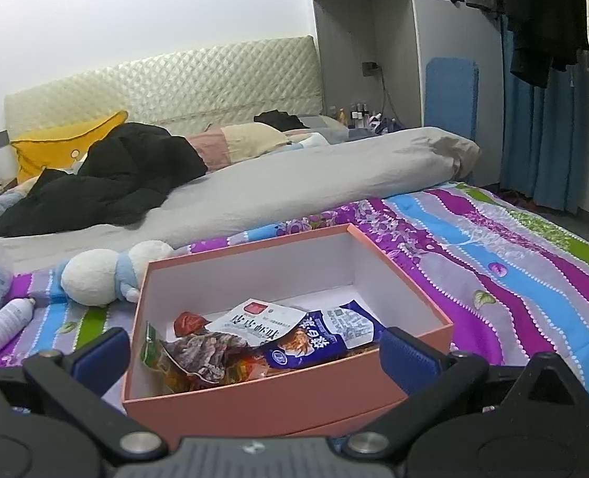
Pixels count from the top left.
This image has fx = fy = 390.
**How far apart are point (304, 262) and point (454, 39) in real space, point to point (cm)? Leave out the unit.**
195.2

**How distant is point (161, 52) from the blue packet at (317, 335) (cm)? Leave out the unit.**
196.5

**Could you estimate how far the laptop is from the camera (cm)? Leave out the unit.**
not in the image

